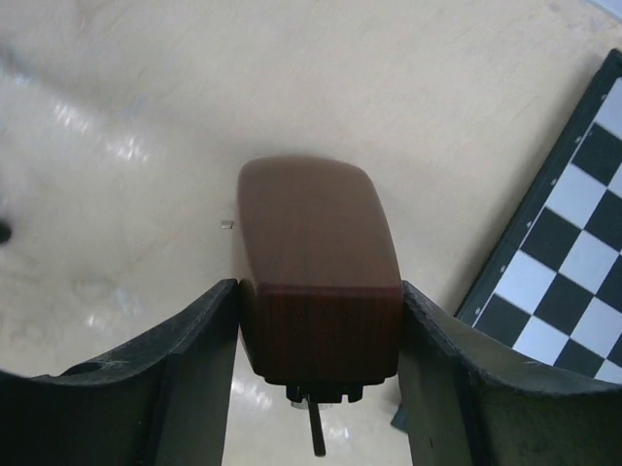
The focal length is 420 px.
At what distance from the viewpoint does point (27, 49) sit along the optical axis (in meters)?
0.285

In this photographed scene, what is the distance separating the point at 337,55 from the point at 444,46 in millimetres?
80

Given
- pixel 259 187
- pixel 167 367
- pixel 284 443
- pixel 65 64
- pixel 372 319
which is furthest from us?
pixel 284 443

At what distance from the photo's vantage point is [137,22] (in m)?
0.289

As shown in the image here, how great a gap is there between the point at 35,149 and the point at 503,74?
0.339 m

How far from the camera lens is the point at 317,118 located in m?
0.304

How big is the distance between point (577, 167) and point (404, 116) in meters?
0.131

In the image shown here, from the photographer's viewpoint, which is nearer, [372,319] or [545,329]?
[372,319]

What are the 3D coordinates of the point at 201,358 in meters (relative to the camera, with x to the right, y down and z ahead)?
(-0.025, 0.029, 0.096)

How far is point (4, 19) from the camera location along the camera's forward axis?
0.926 feet

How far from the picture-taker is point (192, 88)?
0.295 meters

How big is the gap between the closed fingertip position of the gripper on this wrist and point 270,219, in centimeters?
3.6

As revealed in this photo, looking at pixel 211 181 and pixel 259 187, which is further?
pixel 211 181

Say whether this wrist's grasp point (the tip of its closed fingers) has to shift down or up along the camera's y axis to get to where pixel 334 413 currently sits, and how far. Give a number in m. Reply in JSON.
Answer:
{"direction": "down", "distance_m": 0.110}

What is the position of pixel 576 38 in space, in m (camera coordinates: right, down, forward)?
(0.202, -0.148, 0.315)

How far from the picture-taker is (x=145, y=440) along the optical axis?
0.067m

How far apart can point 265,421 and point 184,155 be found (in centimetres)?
20.5

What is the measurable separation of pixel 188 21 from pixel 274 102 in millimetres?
79

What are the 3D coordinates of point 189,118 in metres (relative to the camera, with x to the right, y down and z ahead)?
(-0.085, -0.080, 0.297)

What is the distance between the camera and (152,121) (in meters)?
0.295

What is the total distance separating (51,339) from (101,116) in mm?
161

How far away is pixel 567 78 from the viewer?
317mm

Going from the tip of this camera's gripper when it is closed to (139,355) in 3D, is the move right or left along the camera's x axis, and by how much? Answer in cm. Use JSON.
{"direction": "left", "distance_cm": 3.4}

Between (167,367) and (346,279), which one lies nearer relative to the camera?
(167,367)

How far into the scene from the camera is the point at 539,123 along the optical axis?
31.7cm

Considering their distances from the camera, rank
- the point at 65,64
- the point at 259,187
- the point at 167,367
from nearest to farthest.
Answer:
the point at 167,367 → the point at 259,187 → the point at 65,64

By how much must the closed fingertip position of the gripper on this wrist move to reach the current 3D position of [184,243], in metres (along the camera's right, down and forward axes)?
(-0.092, -0.021, 0.155)
